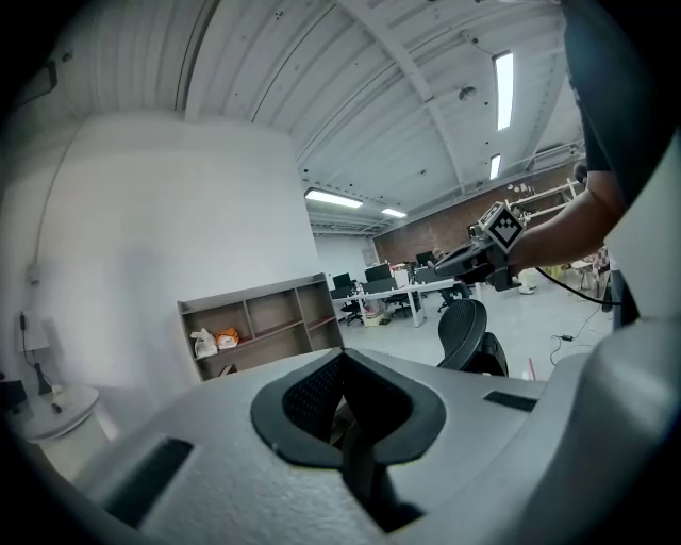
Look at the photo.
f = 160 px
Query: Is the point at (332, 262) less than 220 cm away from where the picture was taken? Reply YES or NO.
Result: NO.
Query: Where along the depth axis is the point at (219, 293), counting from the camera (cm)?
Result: Estimated at 77.4 cm.
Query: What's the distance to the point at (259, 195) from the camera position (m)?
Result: It's 1.050 m away.
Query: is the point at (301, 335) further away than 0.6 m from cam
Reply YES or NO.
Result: YES.
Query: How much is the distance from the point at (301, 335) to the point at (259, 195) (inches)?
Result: It comes to 41.1 in.
